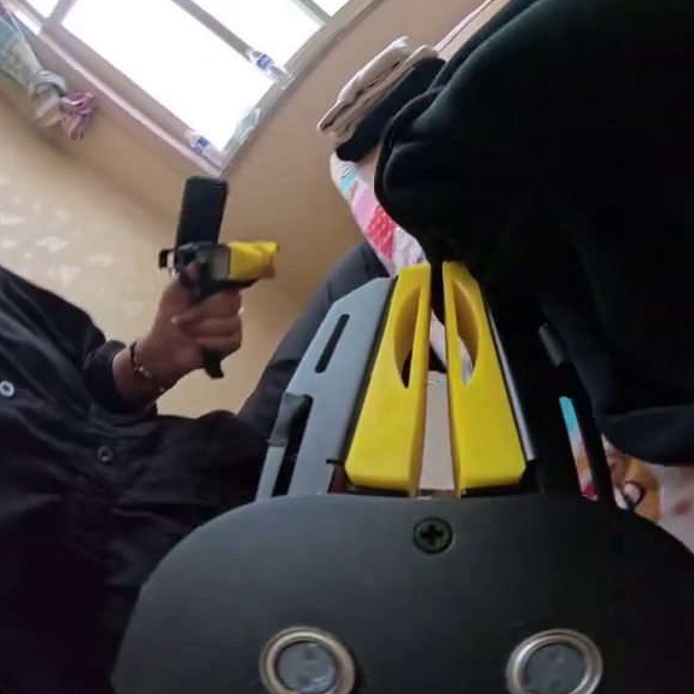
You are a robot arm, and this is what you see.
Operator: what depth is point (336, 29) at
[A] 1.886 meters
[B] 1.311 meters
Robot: B
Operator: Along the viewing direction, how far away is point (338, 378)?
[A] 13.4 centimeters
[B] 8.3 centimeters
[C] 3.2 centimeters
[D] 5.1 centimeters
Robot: B
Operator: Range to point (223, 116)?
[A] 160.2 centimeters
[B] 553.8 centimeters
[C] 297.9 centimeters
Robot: A
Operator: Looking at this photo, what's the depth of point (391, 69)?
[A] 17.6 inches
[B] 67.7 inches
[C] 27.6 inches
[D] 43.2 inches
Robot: C
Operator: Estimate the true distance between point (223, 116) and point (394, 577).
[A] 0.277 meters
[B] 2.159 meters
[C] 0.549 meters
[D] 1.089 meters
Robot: B
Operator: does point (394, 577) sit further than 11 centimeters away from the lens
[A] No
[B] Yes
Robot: A
